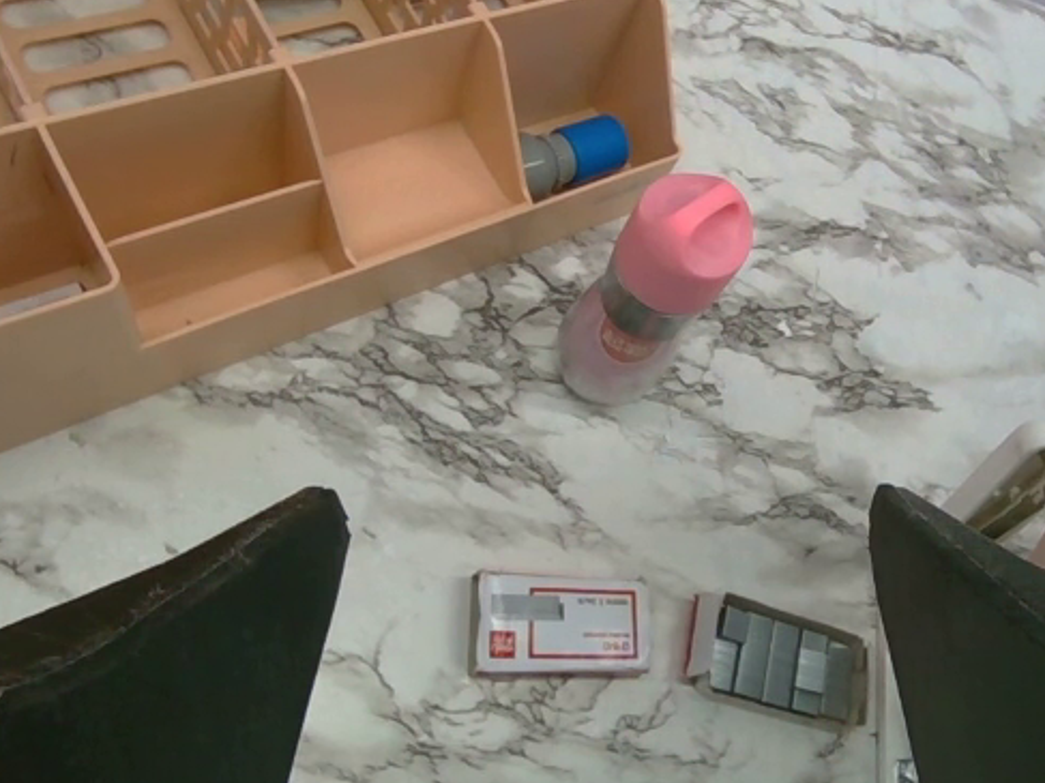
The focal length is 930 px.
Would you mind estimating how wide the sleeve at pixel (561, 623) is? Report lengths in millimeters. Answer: about 35 millimeters
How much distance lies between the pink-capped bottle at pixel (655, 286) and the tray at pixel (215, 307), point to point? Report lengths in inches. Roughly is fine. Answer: about 7 inches
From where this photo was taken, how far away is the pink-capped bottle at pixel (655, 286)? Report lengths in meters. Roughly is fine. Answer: about 0.32 meters
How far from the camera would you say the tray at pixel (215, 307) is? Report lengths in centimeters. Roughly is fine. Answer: about 36 centimeters
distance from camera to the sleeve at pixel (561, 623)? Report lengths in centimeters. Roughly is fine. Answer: about 36 centimeters
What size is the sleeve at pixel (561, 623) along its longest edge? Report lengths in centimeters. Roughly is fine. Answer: about 7 centimeters
